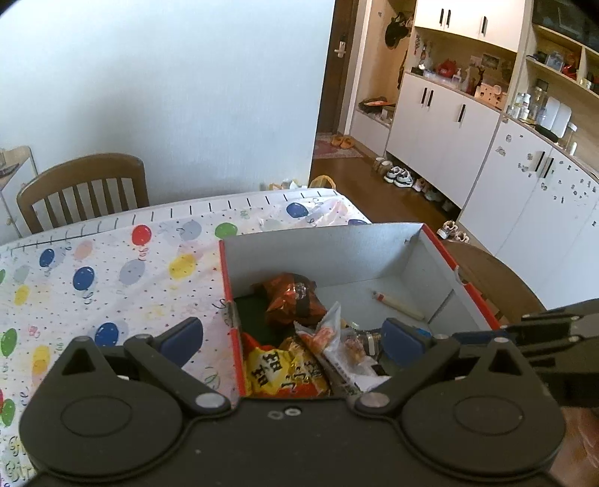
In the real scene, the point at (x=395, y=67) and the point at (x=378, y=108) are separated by 0.53 m, point to point.
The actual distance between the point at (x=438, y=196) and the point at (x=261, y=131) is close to 1.62 m.
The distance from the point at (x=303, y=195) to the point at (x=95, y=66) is 0.91 m.
